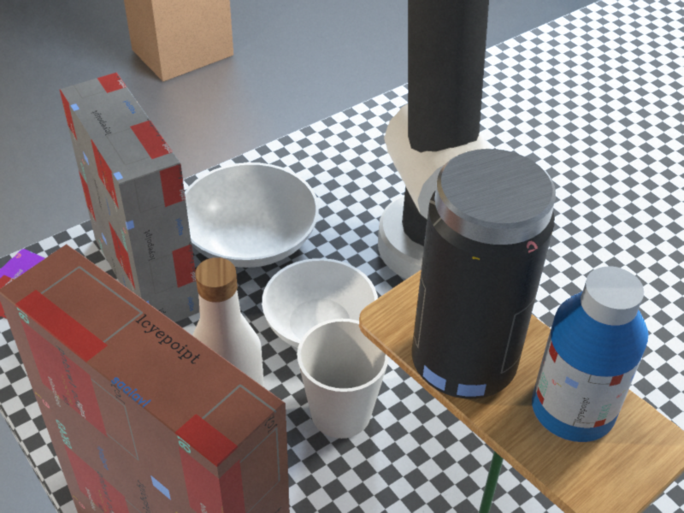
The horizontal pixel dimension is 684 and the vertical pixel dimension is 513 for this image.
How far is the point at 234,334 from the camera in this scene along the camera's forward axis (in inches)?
29.16

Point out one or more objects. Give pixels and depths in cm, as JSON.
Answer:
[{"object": "jar", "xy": [480, 270], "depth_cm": 48.8}, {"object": "bowl", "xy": [250, 214], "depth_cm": 107.7}]

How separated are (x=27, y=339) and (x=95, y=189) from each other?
331 millimetres

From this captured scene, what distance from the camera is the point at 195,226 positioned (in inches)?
41.10

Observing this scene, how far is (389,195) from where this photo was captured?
1.11 metres

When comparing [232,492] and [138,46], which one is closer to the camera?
[232,492]

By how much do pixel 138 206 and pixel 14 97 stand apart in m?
1.54

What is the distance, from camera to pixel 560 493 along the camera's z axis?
532 mm

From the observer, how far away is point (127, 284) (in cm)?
96.4

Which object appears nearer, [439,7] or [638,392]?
[439,7]

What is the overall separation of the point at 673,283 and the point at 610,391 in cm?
54.7

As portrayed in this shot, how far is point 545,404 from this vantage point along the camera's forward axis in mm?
551

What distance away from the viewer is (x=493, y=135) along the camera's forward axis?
1.19 m

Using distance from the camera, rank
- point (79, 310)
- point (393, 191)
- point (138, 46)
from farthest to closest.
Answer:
point (138, 46), point (393, 191), point (79, 310)

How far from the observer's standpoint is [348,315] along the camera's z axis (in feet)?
3.21

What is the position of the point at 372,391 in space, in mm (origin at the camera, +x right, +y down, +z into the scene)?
(26, 117, 826)

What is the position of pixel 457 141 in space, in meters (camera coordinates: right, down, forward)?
(0.110, -0.109, 0.900)

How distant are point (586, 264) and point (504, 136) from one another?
8.97 inches
